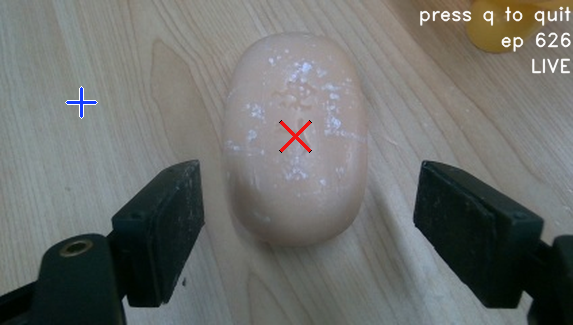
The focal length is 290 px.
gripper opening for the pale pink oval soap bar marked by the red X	5.5cm
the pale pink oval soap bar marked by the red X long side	8.7cm
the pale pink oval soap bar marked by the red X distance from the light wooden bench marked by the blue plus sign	11.7cm
